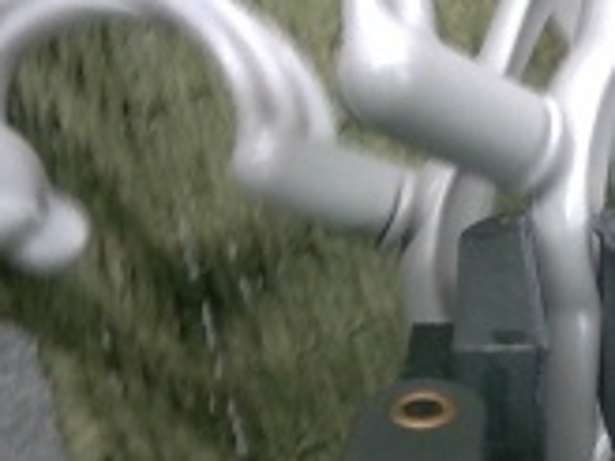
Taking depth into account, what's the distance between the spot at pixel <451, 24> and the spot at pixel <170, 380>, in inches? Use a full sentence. The straight-line distance between the spot at pixel <451, 24> and the spot at pixel <170, 380> is 4.6 in.
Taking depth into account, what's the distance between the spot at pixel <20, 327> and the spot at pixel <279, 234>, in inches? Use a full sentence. The straight-line distance between the spot at pixel <20, 327> and the spot at pixel <279, 234> is 3.6 in.
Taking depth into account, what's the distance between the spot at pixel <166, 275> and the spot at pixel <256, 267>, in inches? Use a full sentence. The straight-line distance between the spot at pixel <166, 275> and the spot at pixel <256, 267> is 0.8 in.
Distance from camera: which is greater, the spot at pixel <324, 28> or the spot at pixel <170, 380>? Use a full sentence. Of the spot at pixel <324, 28> and the spot at pixel <170, 380>, the more remote from the camera is the spot at pixel <324, 28>.
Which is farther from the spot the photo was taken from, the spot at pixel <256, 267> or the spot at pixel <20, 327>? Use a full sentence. Looking at the spot at pixel <256, 267> and the spot at pixel <20, 327>, the one further back is the spot at pixel <256, 267>.
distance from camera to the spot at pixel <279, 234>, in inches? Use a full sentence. The range from the camera to the spot at pixel <279, 234> is 8.5 in.
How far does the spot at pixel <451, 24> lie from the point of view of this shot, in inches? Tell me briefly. The depth of the spot at pixel <451, 24> is 8.7 in.
